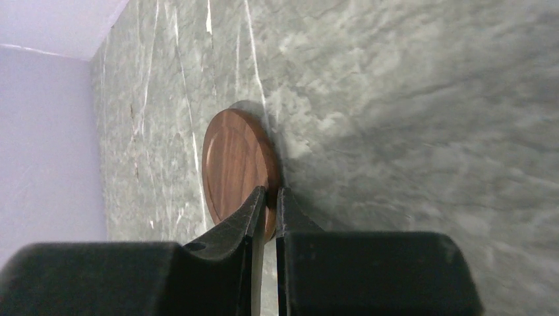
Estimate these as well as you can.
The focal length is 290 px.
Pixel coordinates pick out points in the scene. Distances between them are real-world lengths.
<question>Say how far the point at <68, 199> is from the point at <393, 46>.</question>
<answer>roughly 0.679m</answer>
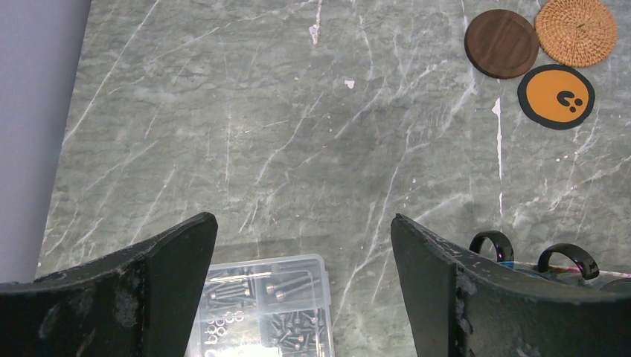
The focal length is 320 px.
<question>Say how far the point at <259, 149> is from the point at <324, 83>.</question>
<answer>roughly 0.110m</answer>
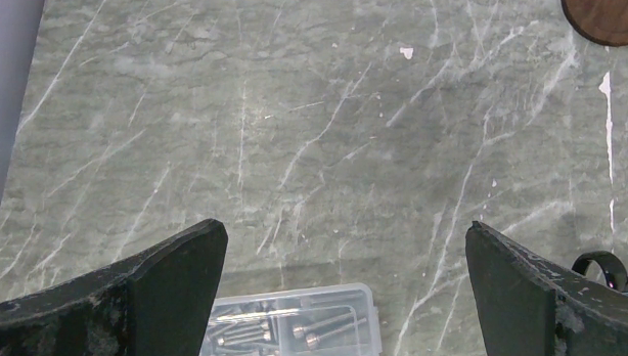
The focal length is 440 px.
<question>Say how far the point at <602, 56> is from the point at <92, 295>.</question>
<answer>roughly 0.429m</answer>
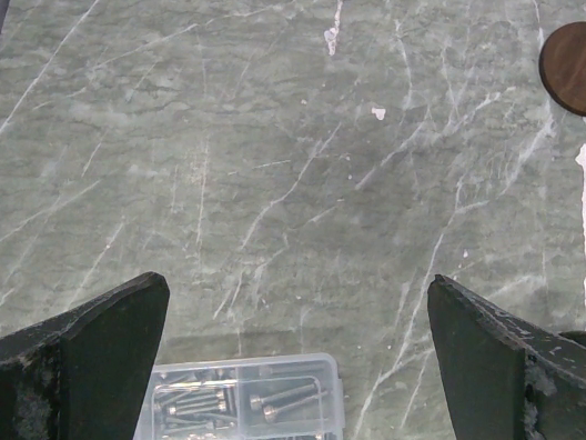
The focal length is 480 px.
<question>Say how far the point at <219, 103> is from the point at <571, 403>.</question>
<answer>roughly 0.371m</answer>
